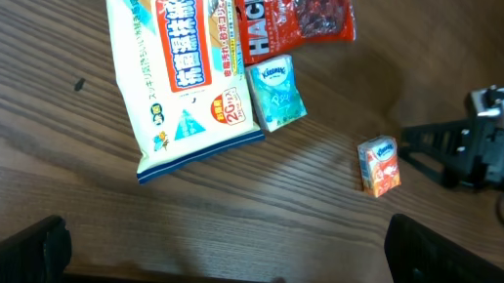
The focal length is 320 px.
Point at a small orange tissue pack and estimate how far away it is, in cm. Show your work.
Location: (378, 149)
Endpoints: (375, 138), (383, 193)
Apparent size = sqrt((383 - 375)^2 + (193 - 138)^2) = 56 px
Physical size ≈ 8.0 cm
Depth = focal length * physical size / apparent size = 320 * 8.0 / 56 = 45.7 cm
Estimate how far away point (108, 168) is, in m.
0.30
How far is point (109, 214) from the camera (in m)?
0.30
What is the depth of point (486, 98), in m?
0.38
